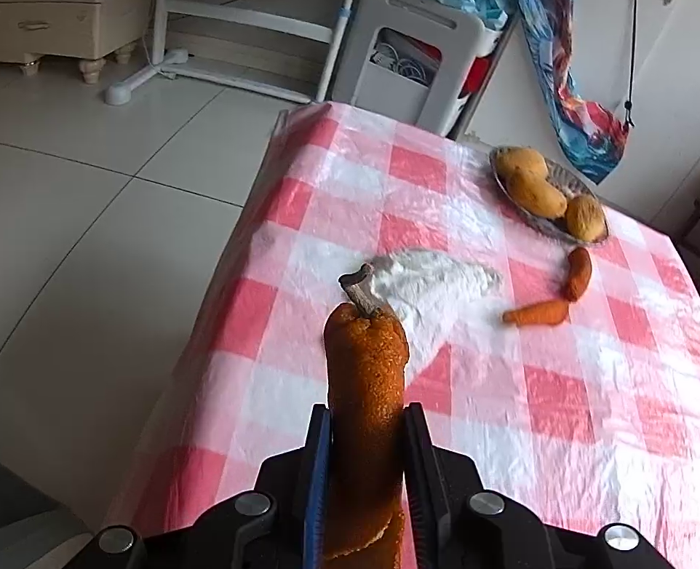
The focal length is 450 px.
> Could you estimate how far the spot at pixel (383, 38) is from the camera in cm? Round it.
115
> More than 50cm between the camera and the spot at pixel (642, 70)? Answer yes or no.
Yes.
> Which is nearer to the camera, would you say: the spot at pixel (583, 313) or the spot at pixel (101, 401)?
spot at pixel (583, 313)
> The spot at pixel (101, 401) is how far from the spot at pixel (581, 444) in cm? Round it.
64
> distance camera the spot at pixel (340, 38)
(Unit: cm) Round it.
118
